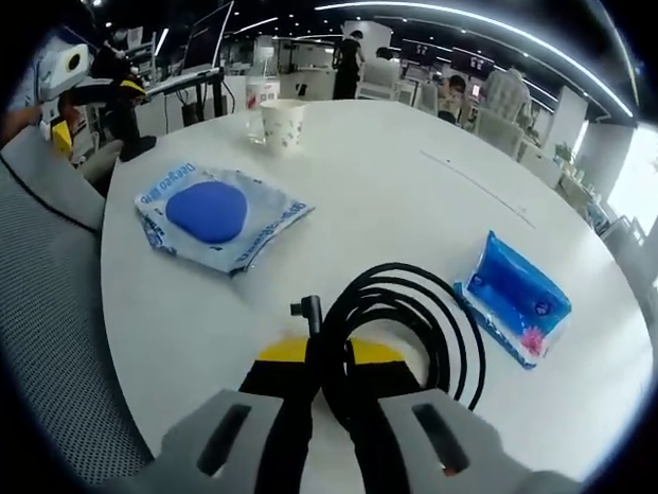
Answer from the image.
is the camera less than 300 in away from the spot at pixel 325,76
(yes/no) yes
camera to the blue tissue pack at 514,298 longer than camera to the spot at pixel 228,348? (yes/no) yes
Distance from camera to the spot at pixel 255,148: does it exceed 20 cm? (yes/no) yes
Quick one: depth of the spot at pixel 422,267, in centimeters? The depth is 19.7 cm.
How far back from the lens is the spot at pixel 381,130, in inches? The spot at pixel 381,130 sits about 18.7 in away.
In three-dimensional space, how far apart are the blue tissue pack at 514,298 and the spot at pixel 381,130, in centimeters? 46.1 cm
